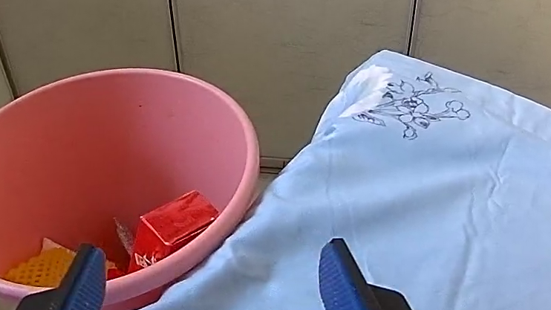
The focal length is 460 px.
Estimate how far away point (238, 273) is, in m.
0.219
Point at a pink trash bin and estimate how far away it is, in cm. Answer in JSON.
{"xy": [99, 82], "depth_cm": 37.8}
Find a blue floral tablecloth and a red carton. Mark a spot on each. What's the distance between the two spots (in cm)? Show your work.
Blue floral tablecloth: pixel (468, 236), depth ≈ 22.9 cm
Red carton: pixel (177, 217), depth ≈ 24.1 cm
Gap across the image ≈ 16.7 cm
Depth gap = 24.1 - 22.9 = 1.2 cm
Total distance = √(gap across the image² + depth gap²) = √(16.7² + 1.2²) = 16.7 cm
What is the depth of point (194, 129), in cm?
36.9
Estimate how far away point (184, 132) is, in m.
0.379
